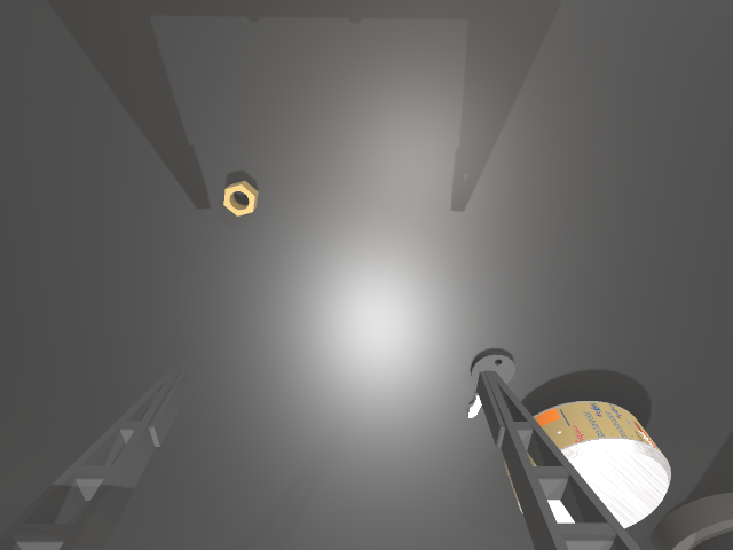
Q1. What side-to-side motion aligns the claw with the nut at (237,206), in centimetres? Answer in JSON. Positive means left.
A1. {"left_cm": 4.5}

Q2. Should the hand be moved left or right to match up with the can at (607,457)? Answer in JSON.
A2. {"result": "right"}

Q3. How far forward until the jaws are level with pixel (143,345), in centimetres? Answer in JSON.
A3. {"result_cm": 6.6}

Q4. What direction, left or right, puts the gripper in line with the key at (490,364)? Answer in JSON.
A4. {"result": "right"}

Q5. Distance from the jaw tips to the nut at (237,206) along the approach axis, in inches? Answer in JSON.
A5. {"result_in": 2.5}

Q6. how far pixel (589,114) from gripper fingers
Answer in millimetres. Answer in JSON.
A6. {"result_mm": 150}

